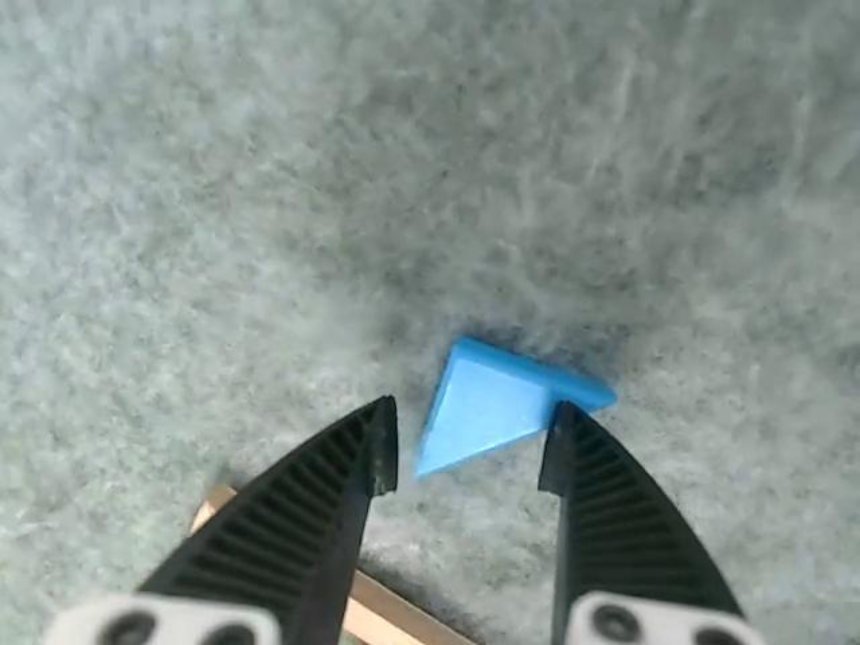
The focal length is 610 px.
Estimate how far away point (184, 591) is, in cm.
7.8
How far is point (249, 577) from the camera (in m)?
0.08
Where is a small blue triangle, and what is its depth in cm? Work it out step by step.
Position in the image: (491, 398)
Endpoints: (480, 343), (517, 440)
Size in the image = sqrt((517 - 480)^2 + (440 - 343)^2) = 104 px
True size: about 2.0 cm
Distance = focal length * true size / size in the image = 610 * 2.0 / 104 = 11.7 cm
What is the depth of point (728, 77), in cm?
9.9
